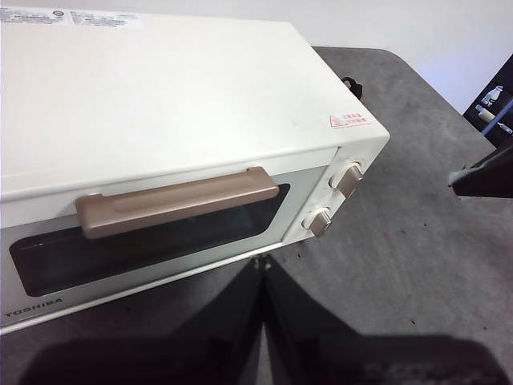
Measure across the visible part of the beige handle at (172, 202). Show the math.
Real size ~ 13.4 cm
Endpoints: (79, 219), (277, 185)
Size in pixels = sqrt((277 - 79)**2 + (219 - 185)**2) = 201 px
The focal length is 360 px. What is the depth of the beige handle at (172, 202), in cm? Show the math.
Depth = focal length * real size / size in pixels = 360 * 13.4 / 201 = 24.0 cm
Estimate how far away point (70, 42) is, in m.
0.31
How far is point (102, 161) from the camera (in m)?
0.23
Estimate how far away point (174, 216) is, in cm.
23.9
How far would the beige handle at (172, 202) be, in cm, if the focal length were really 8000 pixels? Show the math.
Depth = focal length * real size / size in pixels = 8000 * 13.4 / 201 = 533.3 cm
